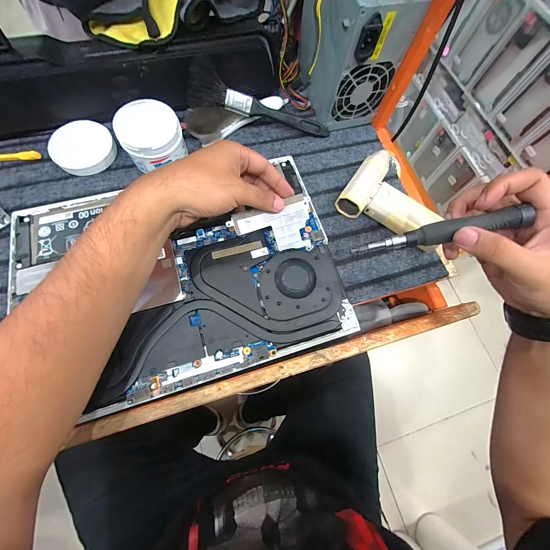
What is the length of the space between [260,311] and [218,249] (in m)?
0.090

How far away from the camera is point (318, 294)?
0.954 ft

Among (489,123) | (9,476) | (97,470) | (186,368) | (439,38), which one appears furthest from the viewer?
(439,38)

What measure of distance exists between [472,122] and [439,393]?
0.934m

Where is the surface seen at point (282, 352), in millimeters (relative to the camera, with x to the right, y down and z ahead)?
(9, 85, 279)

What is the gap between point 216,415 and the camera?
2.807 feet

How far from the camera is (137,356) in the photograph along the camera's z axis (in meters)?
0.260

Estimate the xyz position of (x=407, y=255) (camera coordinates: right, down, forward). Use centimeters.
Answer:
(17.8, -2.7, 33.8)

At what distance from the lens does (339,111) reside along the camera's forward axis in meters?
0.364

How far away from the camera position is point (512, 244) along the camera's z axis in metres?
0.199

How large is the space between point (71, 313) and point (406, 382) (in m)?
1.207

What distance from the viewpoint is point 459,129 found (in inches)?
29.67

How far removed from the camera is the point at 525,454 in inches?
10.02

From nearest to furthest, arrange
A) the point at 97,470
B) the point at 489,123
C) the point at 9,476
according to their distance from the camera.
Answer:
the point at 9,476 → the point at 97,470 → the point at 489,123

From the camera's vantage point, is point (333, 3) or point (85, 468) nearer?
point (333, 3)

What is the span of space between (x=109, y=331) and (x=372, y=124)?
453mm

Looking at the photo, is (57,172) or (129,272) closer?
(129,272)

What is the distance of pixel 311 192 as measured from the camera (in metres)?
0.358

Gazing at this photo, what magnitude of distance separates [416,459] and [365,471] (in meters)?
0.725

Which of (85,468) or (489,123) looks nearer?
(85,468)

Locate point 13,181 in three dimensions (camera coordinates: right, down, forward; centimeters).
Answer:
(-34.6, -12.4, 33.3)

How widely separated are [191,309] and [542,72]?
0.851 meters

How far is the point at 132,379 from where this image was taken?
0.254m
